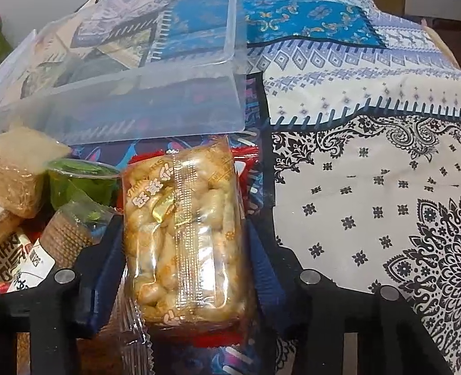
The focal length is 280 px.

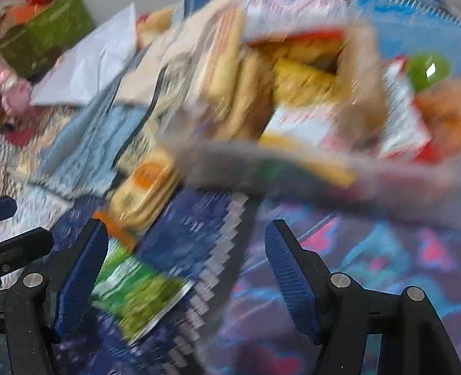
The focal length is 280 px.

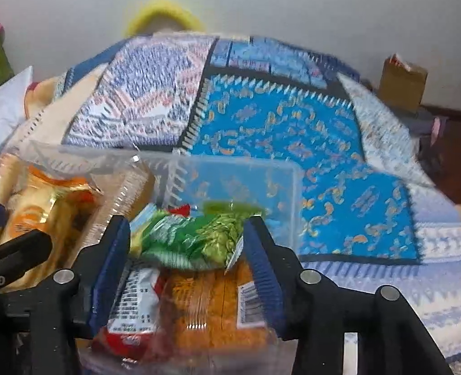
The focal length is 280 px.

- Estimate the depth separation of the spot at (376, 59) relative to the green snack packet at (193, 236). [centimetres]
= 98.0
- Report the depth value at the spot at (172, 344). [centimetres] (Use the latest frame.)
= 13.1
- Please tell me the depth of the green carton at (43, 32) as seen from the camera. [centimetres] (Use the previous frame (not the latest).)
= 99.7
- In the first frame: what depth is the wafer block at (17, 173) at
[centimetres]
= 13.9
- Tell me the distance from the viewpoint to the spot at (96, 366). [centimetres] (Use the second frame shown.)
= 15.2
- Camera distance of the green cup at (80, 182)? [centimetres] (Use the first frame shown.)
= 15.7
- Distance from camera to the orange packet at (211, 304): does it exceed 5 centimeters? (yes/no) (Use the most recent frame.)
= yes
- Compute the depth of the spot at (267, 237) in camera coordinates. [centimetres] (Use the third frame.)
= 10.5
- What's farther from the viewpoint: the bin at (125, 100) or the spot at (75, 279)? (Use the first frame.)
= bin at (125, 100)
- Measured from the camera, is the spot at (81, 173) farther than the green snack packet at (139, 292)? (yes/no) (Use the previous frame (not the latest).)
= yes
